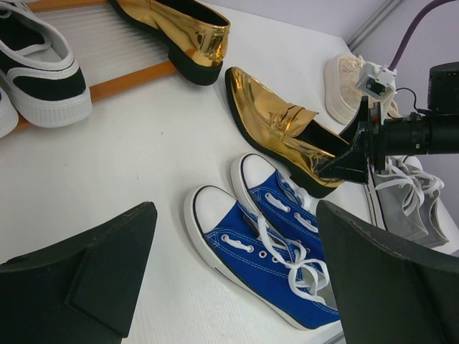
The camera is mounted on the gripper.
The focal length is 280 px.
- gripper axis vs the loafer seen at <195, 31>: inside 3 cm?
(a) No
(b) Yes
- a
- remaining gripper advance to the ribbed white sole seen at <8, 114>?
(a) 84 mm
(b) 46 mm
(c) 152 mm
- c
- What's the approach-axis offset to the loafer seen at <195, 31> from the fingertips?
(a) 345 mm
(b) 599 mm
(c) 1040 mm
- a
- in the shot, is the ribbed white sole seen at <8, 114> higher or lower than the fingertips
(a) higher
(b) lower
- a
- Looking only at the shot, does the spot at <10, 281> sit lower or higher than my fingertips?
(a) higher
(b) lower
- b
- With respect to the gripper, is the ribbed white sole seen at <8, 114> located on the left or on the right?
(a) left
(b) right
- a
